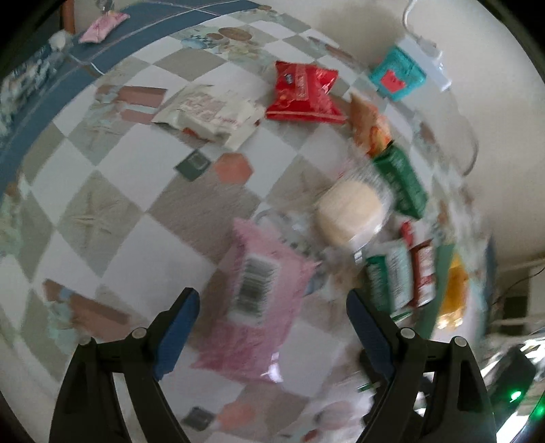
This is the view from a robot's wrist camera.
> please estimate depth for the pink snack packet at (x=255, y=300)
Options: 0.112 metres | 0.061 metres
0.112 metres
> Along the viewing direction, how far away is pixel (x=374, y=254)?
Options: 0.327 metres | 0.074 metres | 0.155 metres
0.155 metres
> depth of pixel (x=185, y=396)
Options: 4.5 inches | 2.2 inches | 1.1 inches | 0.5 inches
4.5 inches
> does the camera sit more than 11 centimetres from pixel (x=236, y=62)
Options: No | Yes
Yes
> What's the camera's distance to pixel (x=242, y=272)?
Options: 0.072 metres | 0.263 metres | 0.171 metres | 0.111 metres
0.111 metres
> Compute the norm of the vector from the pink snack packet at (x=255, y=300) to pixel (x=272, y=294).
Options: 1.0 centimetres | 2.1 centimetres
1.0 centimetres
